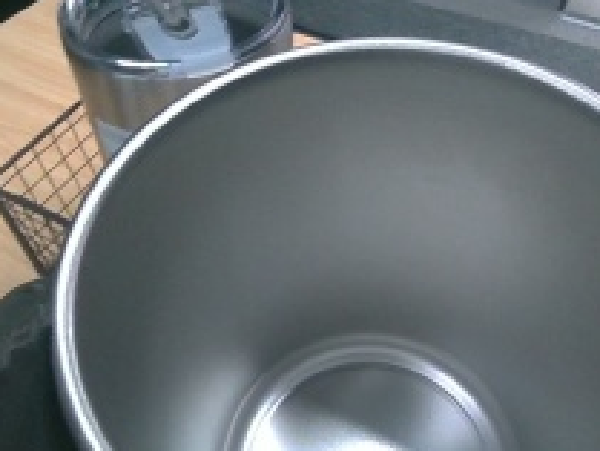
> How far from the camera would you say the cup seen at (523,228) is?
100 millimetres.
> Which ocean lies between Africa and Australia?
The Indian Ocean lies between Africa and Australia.
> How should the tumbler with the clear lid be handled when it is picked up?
It should be gripped firmly around its body and kept upright, rather than lifted by its lid.
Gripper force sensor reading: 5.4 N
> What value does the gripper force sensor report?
5.4 N
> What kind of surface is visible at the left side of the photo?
A light wood-look surface
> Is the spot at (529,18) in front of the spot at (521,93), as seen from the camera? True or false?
False.
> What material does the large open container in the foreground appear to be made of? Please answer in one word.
Metal
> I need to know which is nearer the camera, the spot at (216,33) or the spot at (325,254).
The spot at (325,254).
